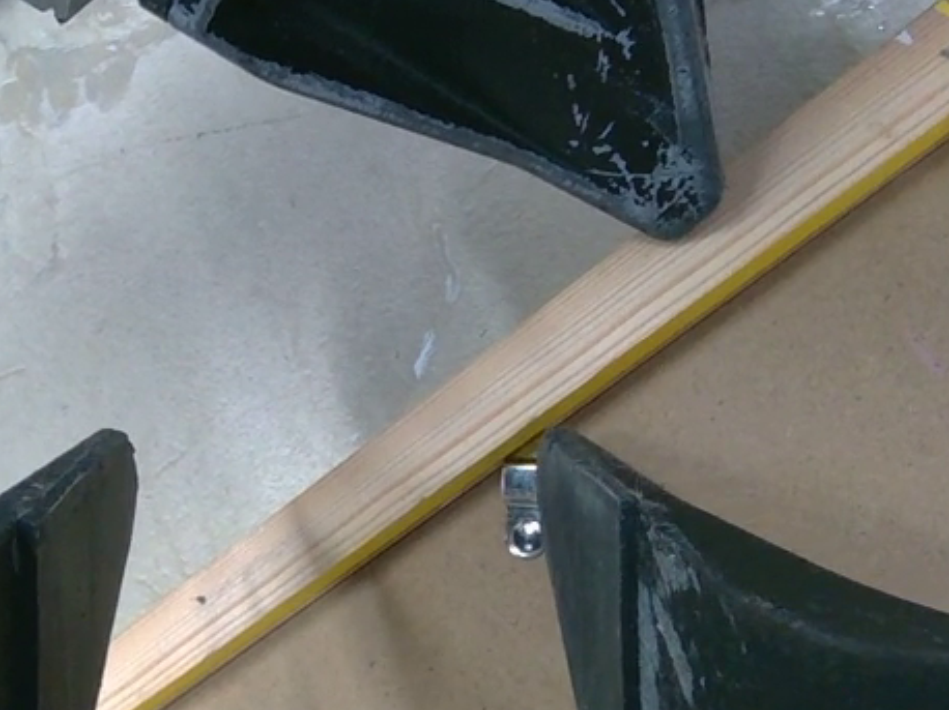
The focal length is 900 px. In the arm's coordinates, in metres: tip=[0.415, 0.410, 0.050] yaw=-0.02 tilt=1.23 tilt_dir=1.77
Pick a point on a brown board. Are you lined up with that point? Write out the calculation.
Brown board: pixel (929, 410)
Where the gripper would land if lowered vertically: (381, 459)
Gap right in the image ~ 0.085 m
Gap up in the image ~ 0.001 m
Image right, in the arm's axes = (cos(yaw), sin(yaw)) = (cos(-0.02), sin(-0.02)) = (1.000, -0.020)
Image up, in the arm's axes = (-sin(yaw), cos(yaw)) = (0.020, 1.000)
Move = gap right * image right + gap up * image up = 0.085 * (1.000, -0.020) + 0.001 * (0.020, 1.000) = (0.085, -0.001) m
Target = tip + move = (0.415, 0.410) + (0.085, -0.001) = (0.500, 0.409) m
Distance to move = sqrt(0.085**2 + (-0.001)**2) = 0.085 m
Lined up (within 0.02 m)? 0.085 >= 0.02, so no
